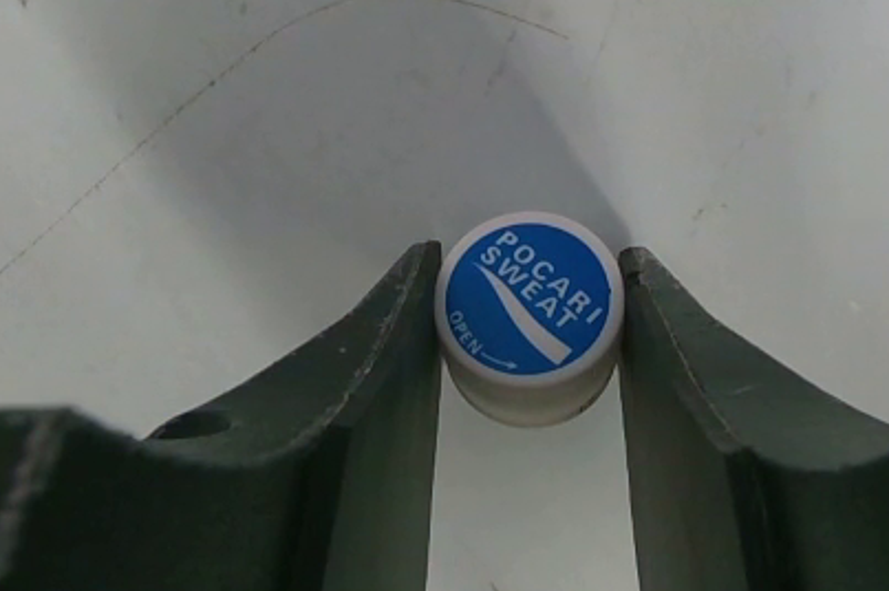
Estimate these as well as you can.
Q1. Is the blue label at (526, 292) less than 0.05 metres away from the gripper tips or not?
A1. Yes.

